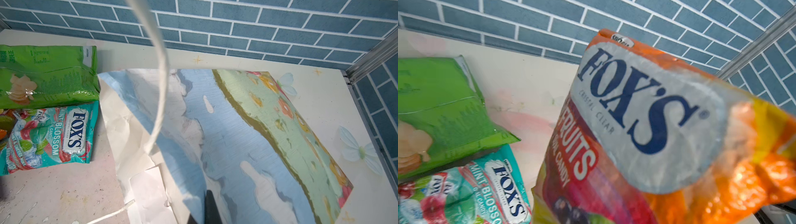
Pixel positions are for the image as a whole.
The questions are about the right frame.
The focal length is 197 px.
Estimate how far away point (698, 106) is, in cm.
6.0
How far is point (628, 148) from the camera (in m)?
0.07
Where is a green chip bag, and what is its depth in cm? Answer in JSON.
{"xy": [403, 111], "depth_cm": 22.8}
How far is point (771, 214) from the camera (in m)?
0.23
